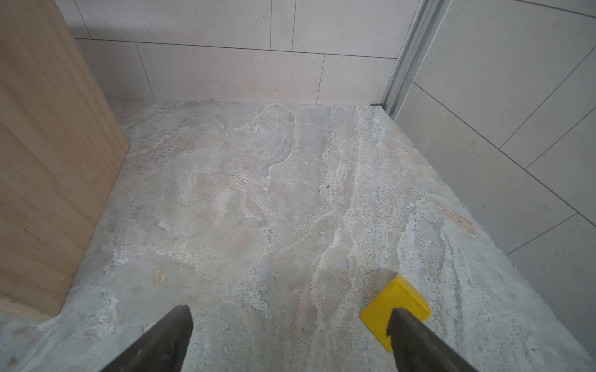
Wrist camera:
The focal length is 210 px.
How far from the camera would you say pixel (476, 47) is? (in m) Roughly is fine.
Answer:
~0.29 m
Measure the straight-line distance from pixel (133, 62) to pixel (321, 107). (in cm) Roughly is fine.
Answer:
~32 cm
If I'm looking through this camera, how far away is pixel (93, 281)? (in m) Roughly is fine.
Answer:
~0.17 m
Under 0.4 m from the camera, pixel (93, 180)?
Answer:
Yep
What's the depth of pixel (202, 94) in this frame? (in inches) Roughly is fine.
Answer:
~15 in
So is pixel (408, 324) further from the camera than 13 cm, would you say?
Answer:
Nope
